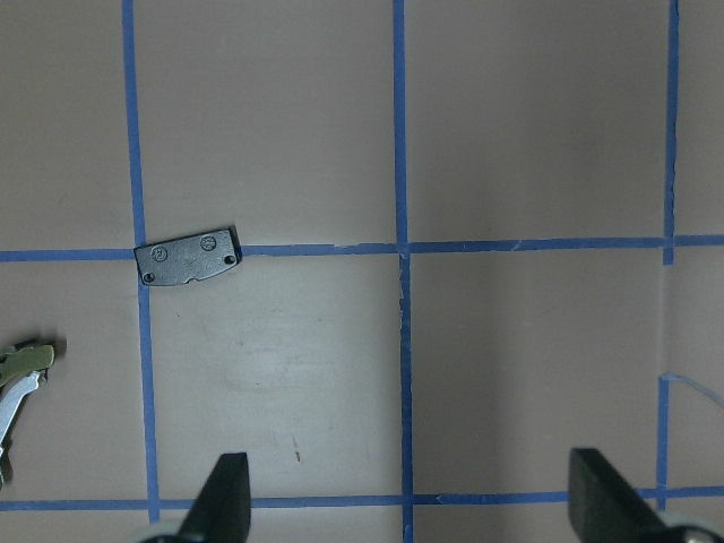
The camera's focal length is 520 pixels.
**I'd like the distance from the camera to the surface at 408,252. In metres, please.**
0.48 metres

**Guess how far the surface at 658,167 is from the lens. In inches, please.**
19 inches

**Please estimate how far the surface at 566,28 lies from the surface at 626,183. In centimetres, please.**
15 centimetres

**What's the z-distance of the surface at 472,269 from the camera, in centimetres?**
48 centimetres

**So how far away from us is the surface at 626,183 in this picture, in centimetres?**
48 centimetres

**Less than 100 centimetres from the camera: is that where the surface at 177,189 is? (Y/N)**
Y

